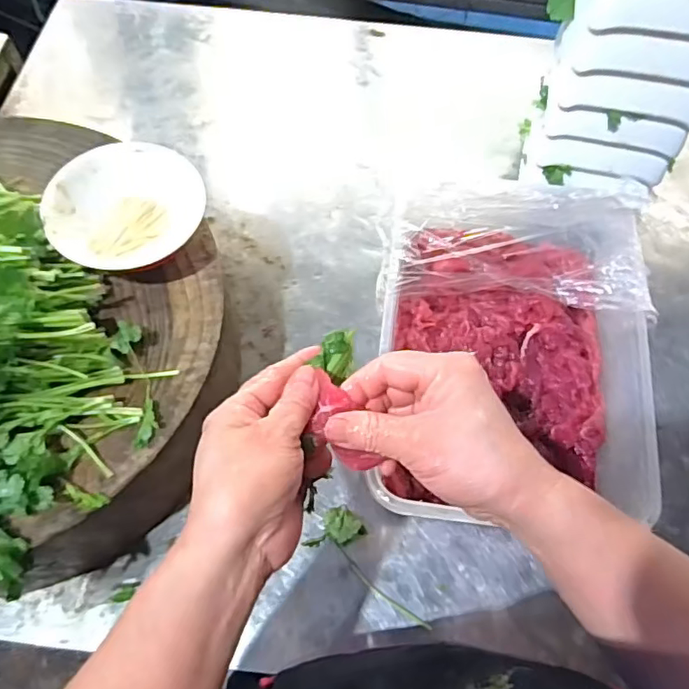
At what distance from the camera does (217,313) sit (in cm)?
46.3

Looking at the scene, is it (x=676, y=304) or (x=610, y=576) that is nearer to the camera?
(x=610, y=576)

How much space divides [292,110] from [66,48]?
305 millimetres

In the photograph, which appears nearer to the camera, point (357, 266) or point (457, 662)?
point (457, 662)

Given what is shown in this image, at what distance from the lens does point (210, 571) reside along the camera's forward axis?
255 millimetres

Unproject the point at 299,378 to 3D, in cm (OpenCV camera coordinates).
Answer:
(-2.5, 2.1, 32.9)

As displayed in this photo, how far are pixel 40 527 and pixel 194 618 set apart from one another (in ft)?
0.629

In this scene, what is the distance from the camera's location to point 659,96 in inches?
19.09

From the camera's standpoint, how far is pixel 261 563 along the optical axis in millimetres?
271

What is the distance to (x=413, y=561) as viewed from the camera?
18.57 inches

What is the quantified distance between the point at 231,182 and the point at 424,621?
504 mm

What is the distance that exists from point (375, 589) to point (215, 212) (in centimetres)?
42.6

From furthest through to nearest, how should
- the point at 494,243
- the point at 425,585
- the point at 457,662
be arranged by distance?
the point at 494,243, the point at 425,585, the point at 457,662

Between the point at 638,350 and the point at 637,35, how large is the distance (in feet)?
0.814

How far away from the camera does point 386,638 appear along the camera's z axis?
1.442 ft

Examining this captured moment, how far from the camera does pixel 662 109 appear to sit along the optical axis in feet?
1.613

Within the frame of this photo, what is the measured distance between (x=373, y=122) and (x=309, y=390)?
0.495 metres

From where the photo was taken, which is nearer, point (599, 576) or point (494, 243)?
point (599, 576)

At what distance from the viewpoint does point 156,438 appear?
0.410m

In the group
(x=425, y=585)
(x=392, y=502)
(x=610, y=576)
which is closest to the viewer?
(x=610, y=576)

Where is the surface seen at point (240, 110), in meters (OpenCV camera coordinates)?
(-0.126, -0.286, 0.718)

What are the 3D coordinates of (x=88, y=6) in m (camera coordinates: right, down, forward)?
(-0.334, -0.442, 0.784)

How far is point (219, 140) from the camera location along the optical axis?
0.698 m
